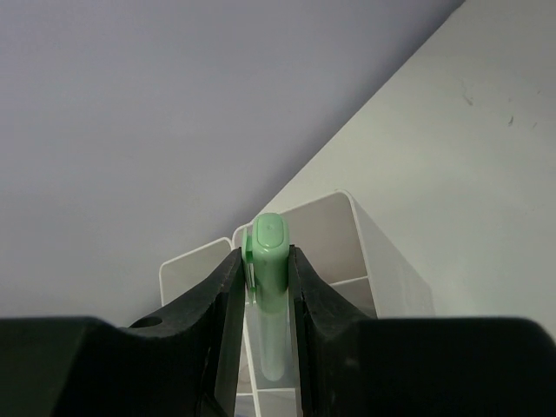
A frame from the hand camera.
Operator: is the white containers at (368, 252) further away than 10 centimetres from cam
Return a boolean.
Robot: true
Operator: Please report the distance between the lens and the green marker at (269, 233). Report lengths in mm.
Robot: 129 millimetres
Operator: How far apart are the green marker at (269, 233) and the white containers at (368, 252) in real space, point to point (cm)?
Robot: 7.8 centimetres
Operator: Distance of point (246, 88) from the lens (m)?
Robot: 0.412 metres
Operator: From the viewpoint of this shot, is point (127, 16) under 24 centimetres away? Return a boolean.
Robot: false
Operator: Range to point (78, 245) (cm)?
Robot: 45.3 centimetres
